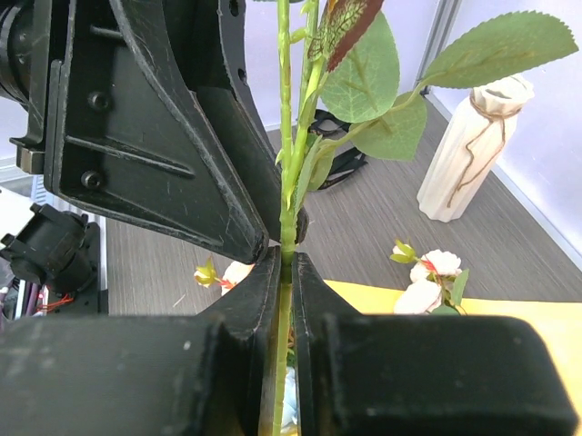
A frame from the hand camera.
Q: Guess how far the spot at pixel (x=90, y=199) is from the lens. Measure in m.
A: 0.135
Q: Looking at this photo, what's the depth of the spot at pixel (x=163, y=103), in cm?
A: 12.0
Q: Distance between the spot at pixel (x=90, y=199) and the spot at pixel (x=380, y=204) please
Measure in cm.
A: 54.3
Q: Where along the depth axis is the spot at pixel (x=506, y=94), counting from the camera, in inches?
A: 17.3
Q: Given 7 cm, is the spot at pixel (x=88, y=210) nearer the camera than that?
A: No.
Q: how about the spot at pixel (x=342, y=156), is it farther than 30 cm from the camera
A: Yes.
